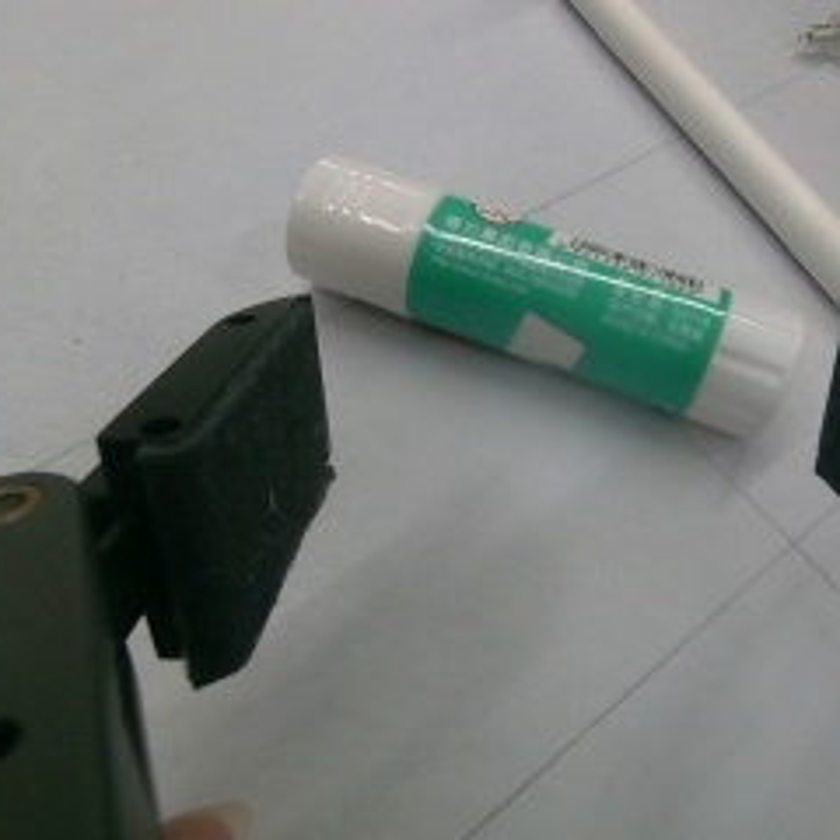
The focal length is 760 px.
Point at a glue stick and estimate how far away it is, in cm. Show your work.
Position in the image: (446, 260)
Edge pixels: (296, 206), (784, 380)
Apparent span = √((784 - 296)² + (380 - 206)²) = 518 px
Physical span ≈ 9.4 cm
Distance = focal length × physical span / apparent span = 760 × 9.4 / 518 = 13.8 cm
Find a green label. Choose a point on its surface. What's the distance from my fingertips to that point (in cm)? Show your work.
Where the fingertips would meet: at (558, 387), depth ≈ 10.8 cm
Green label: at (554, 299), depth ≈ 13.6 cm
Forward = object depth - fingertip depth = 13.6 - 10.8 = 2.8 cm
Right of the fingertips ≈ 0.1 cm
Down from the fingertips ≈ -1.7 cm
Total distance = √(forward² + right² + down²) = √(2.8² + 0.1² + (-1.7)²) = 3.3 cm
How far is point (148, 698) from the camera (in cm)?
11.5
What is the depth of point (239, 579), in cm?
8.1
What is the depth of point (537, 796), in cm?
11.4
